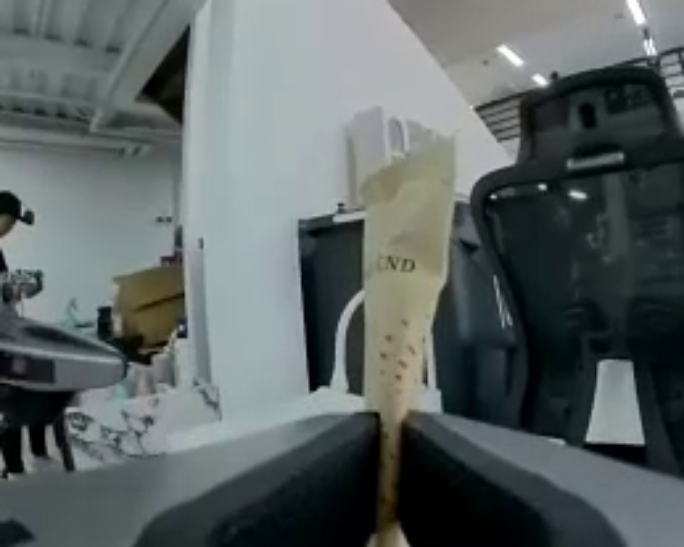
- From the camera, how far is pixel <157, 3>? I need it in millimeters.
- Maybe 1891mm.
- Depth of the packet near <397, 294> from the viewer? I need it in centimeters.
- Estimated at 11.6cm.
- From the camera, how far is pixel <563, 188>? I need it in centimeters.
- It's roughly 63.4cm from the lens.
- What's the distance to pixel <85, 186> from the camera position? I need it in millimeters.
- I'd say 3864mm.
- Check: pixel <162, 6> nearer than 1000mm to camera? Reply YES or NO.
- NO
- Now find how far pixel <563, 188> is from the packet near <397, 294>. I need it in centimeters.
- They're about 66.0cm apart.
